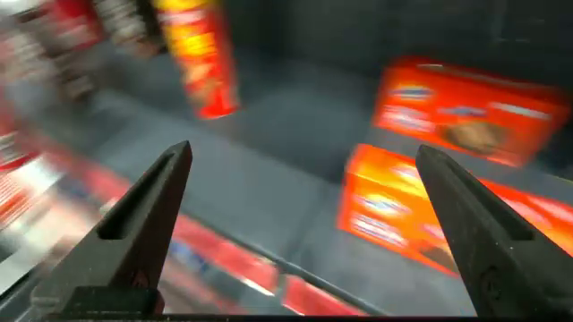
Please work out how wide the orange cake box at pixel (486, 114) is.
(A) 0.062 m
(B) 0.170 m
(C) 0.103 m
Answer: C
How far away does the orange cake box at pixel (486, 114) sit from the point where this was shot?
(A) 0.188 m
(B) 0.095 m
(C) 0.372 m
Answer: C
